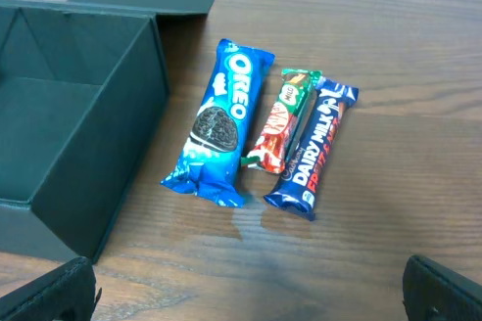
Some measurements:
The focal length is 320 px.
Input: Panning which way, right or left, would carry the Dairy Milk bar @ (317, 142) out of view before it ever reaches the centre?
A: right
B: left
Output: B
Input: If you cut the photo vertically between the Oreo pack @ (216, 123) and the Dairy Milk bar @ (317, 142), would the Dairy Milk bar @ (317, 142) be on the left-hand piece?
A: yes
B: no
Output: B
